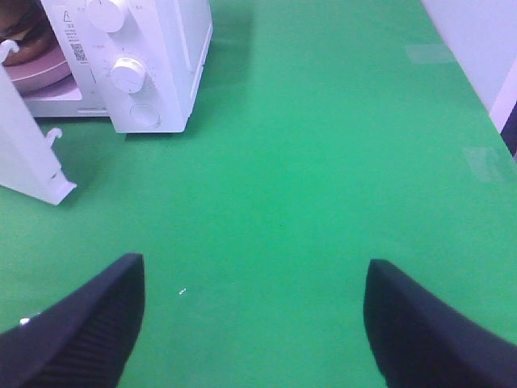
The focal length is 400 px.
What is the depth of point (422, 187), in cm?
46.1
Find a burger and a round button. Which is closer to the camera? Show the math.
Burger: at (24, 22), depth ≈ 52.1 cm
Round button: at (128, 72), depth ≈ 45.2 cm
Depths: 45.2 < 52.1
Closer: round button
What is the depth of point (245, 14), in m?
0.79
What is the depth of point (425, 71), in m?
0.61
